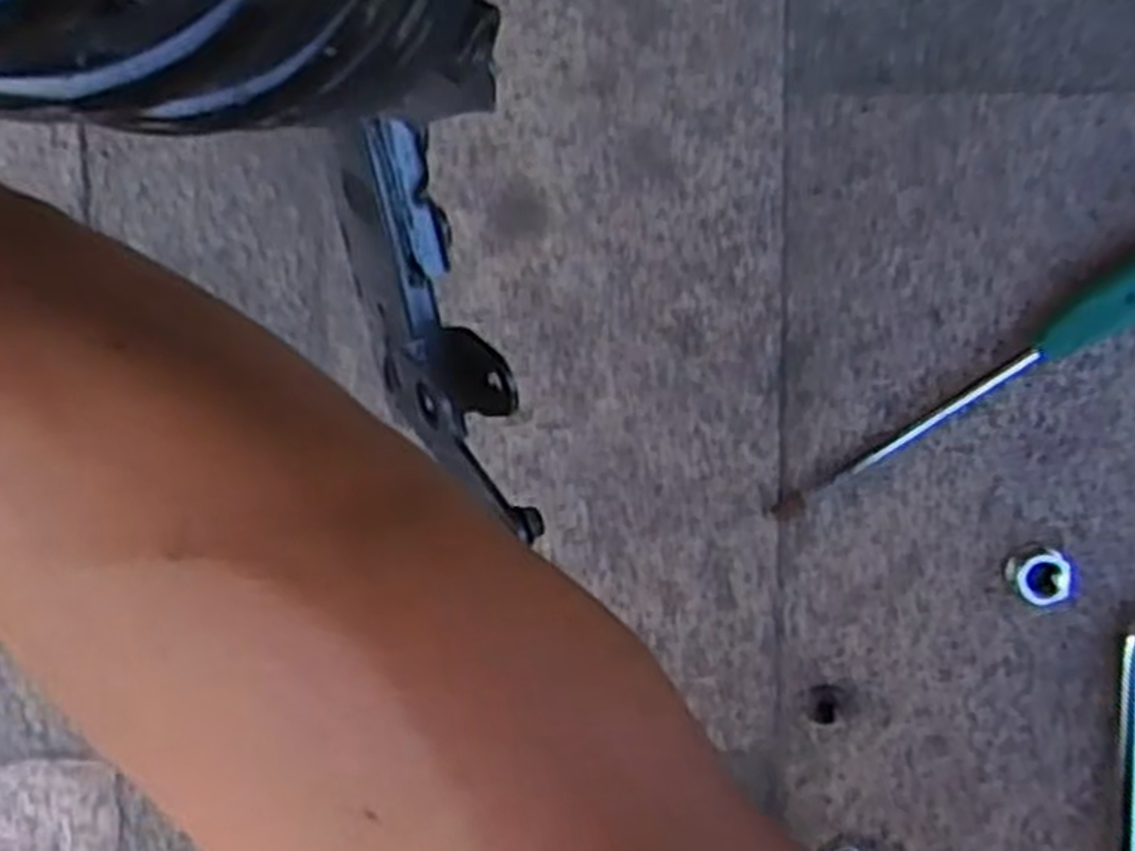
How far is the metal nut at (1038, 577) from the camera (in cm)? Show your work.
Opposite edges: (1004, 577), (1074, 577)
Actual size ≈ 3.2 cm
Apparent size = 1074 - 1004 = 70 px
Focal length ≈ 1120 px
Depth = focal length × actual size / apparent size = 1120 × 3.2 / 70 = 51.2 cm
